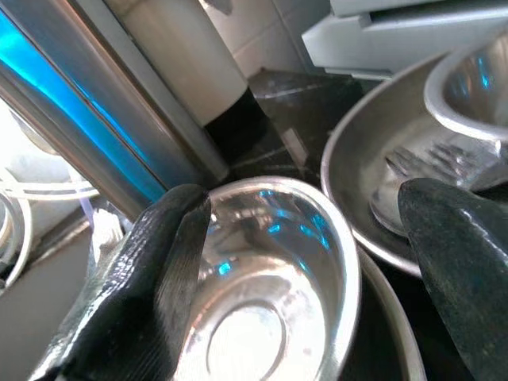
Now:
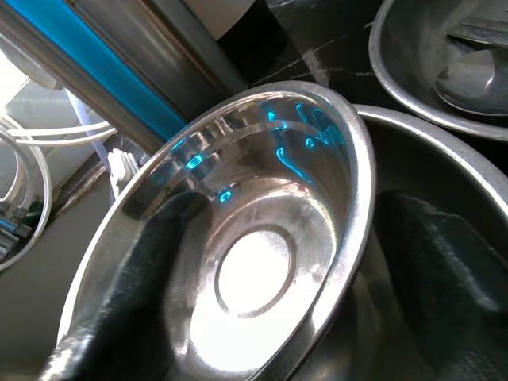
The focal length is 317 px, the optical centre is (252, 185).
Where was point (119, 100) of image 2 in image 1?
[111, 174]
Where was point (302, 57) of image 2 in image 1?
[279, 149]
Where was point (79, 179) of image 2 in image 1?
[61, 232]
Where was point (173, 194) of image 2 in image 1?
hidden
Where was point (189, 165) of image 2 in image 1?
hidden
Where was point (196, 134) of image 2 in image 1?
hidden
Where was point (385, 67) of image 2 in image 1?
[329, 182]
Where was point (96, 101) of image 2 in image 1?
[91, 173]
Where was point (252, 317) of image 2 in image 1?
out of view
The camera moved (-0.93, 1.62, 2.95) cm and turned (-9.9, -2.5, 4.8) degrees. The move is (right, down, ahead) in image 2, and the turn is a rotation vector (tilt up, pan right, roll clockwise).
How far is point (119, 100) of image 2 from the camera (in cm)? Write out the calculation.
In image 1: (111, 174)
Lens distortion: small
With the camera's turn undone = (111, 174) rotated by (9.9, 2.5, -4.8) degrees = (122, 130)
Parallax in y = 130 - 100 = 30 px
Pixels from centre = 130 - 185 = -55 px
Depth = (focal length * move down - pixels from centre * move ahead) / parallax = (317 * 1.62 - (-55) * 2.95) / 30 = (513.54 - (-162.25)) / 30 = 675.79 / 30 = 22.5 cm
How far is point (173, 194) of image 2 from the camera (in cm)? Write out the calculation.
In image 1: hidden, so can't triangulate
Estimated depth ~ 17.0 cm
